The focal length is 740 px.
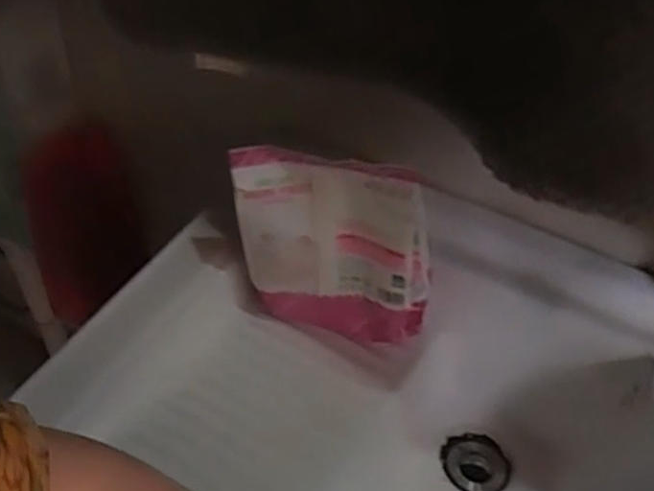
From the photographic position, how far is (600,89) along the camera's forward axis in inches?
17.04

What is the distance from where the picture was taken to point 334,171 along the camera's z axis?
623 mm

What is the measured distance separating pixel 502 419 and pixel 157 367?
37.0cm

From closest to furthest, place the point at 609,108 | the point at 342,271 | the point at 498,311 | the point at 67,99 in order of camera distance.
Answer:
1. the point at 609,108
2. the point at 342,271
3. the point at 498,311
4. the point at 67,99

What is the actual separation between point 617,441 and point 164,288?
0.438 metres

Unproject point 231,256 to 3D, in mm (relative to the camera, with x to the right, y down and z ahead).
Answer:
(-96, 11, 732)

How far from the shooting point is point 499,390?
0.780 metres

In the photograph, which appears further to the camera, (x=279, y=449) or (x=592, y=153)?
(x=279, y=449)

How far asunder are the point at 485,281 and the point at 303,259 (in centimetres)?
19.4

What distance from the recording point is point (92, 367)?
1.982 ft

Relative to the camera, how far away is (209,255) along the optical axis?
728mm

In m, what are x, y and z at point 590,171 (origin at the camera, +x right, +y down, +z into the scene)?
(0.153, -0.042, 0.469)

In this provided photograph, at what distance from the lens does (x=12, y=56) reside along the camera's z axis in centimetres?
84.1

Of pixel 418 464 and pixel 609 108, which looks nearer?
pixel 609 108

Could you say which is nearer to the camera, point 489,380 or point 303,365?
point 303,365

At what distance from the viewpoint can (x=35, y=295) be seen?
124.0 cm

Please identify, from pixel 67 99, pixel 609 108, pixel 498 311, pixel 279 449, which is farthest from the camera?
pixel 67 99

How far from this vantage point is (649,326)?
70.1cm

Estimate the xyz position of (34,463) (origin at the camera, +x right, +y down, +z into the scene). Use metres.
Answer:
(-0.120, 0.089, 0.284)

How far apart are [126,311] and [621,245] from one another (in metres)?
0.457

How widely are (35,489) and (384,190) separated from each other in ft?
1.282

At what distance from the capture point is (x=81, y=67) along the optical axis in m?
0.911

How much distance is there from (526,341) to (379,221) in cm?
23.0
